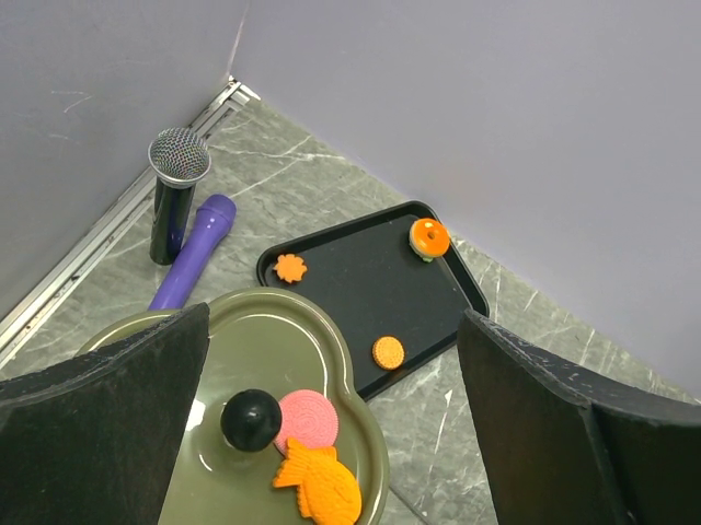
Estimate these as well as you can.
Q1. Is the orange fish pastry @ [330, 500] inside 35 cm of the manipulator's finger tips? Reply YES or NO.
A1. YES

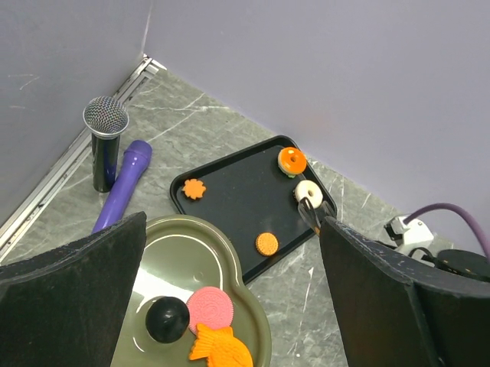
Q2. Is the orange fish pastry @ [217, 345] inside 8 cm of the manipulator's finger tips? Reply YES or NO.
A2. NO

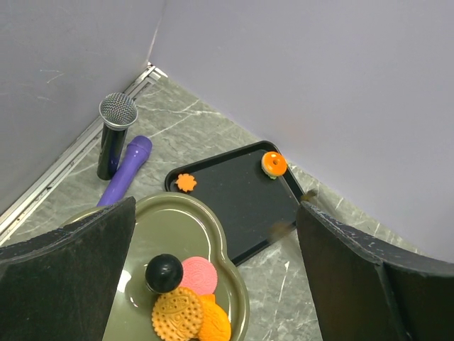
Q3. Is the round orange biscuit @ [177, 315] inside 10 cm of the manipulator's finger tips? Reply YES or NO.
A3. NO

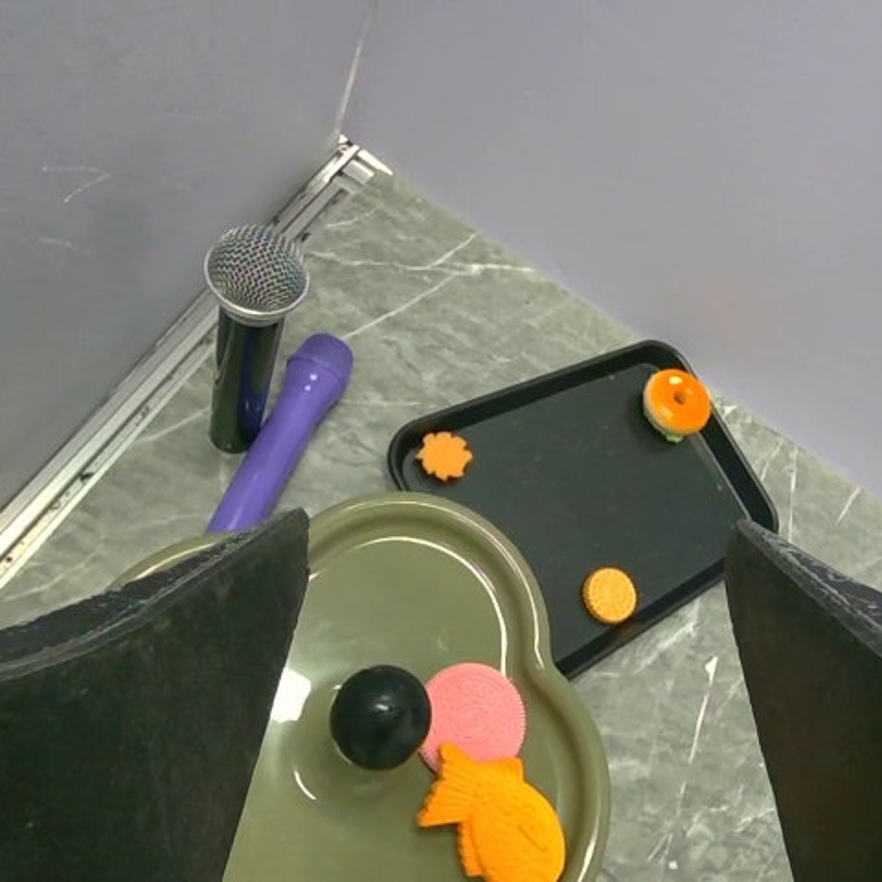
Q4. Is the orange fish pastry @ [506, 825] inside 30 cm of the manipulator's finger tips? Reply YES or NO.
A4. YES

